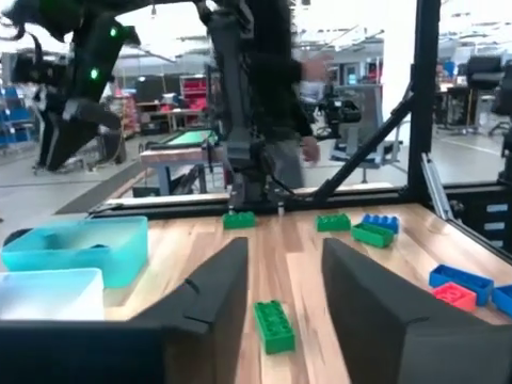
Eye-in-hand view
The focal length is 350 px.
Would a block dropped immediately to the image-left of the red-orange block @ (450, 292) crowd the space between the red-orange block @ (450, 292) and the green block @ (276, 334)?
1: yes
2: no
1: yes
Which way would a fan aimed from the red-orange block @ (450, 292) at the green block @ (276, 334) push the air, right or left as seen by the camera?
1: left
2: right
1: left
